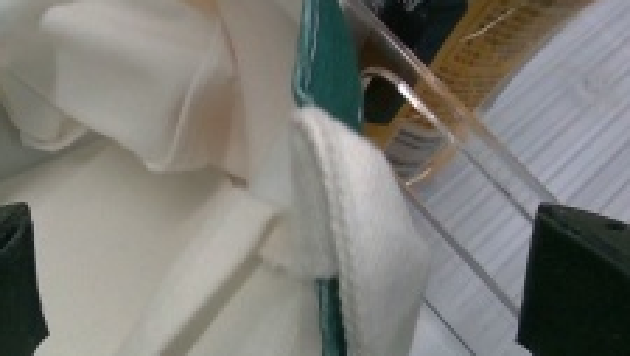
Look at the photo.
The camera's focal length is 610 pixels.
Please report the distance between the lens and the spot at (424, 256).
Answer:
0.090m.
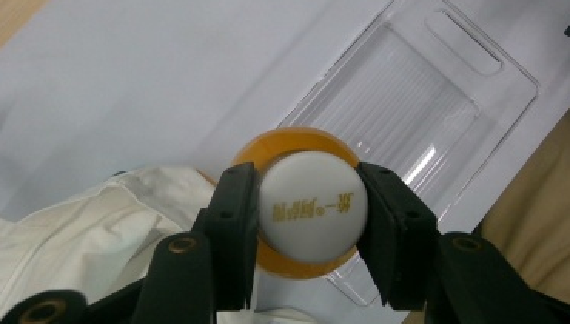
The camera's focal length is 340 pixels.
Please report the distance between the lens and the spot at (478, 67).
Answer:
0.383m.
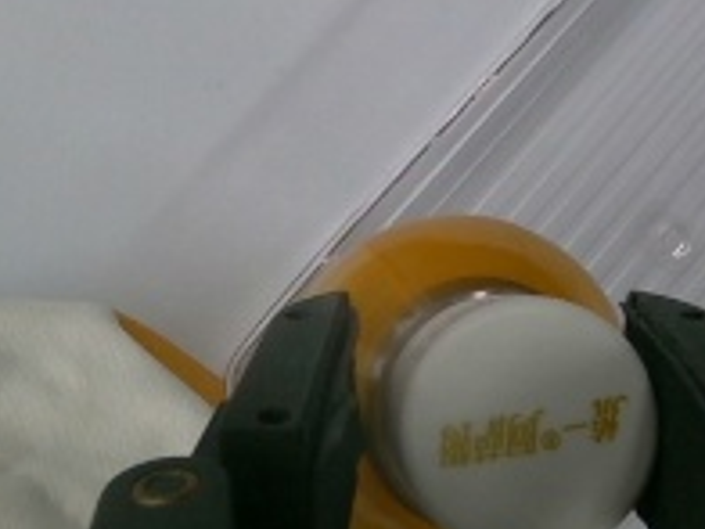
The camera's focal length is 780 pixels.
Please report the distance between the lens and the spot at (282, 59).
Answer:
0.257m.
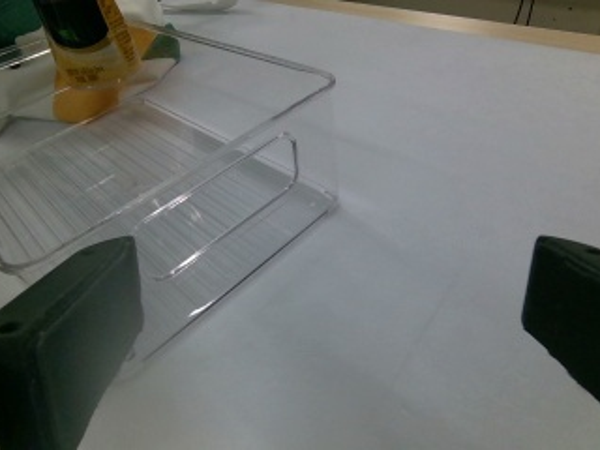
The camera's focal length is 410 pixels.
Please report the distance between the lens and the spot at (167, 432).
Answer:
0.156m.
